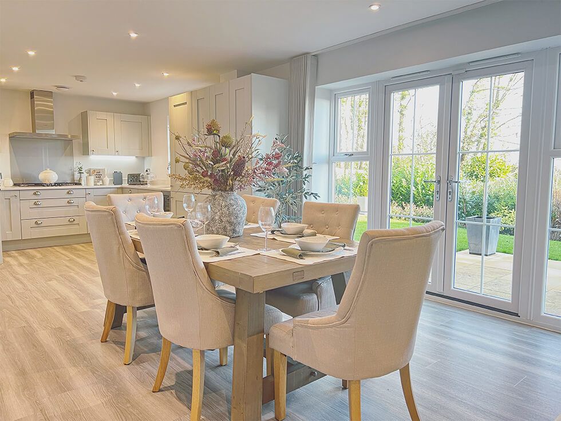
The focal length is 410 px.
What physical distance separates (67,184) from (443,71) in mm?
6064

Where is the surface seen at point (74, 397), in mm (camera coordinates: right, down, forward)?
(-1094, 989, 2174)

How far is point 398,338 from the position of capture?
5.41 ft

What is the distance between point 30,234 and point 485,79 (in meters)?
6.34

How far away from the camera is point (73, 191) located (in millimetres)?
6574

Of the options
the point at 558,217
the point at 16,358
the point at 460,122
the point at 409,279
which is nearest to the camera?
the point at 409,279

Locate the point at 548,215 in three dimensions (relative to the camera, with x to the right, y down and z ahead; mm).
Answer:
(2045, 35, 3127)

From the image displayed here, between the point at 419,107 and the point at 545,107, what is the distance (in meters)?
1.11

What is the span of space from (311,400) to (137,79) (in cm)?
526

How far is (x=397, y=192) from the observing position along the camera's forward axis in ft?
13.8

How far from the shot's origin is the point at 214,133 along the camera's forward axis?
246 cm

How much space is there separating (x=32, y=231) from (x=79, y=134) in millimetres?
2116

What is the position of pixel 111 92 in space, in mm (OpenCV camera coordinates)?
(-2888, -2020, 7023)

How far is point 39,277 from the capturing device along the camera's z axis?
15.1ft

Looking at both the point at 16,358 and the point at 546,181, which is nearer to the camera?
the point at 16,358

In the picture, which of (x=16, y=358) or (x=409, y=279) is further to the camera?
(x=16, y=358)

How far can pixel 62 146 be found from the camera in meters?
7.32

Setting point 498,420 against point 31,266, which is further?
point 31,266

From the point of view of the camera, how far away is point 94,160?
7.68m

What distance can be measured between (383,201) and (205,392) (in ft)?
9.18

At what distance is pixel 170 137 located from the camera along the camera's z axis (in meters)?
7.12

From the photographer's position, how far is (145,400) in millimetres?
2148

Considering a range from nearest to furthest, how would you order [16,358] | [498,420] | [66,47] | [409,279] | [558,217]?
[409,279] → [498,420] → [16,358] → [558,217] → [66,47]
